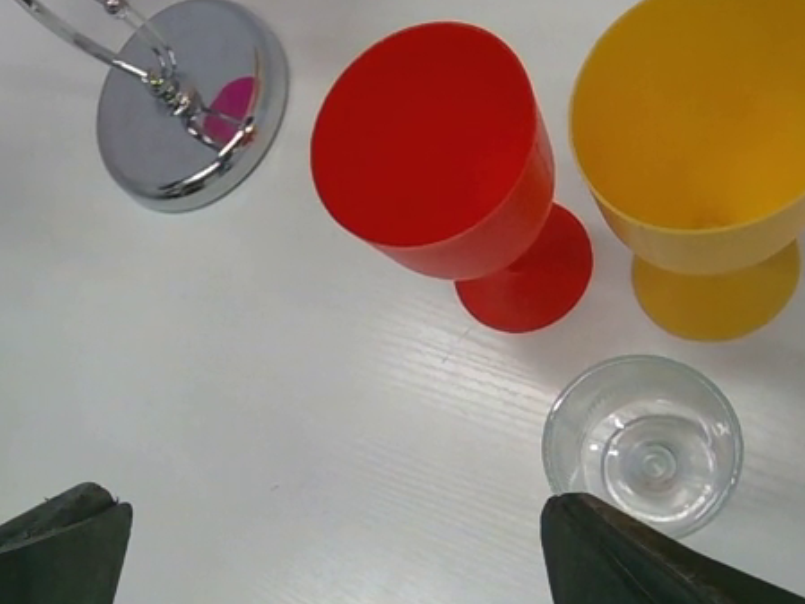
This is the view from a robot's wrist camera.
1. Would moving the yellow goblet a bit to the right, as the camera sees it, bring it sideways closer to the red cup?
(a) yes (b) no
b
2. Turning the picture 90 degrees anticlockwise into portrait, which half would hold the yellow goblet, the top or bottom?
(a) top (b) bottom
a
